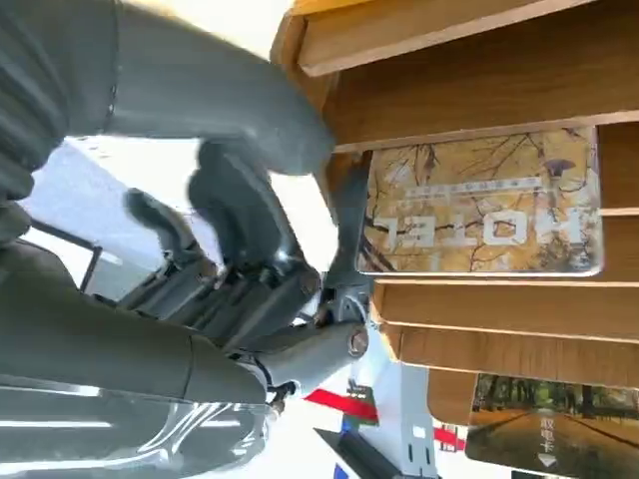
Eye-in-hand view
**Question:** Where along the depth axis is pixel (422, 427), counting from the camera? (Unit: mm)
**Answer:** 1350

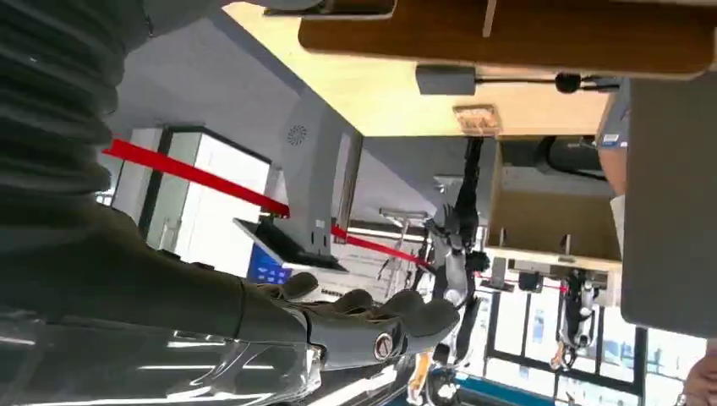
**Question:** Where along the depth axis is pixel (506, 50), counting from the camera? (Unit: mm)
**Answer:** 179

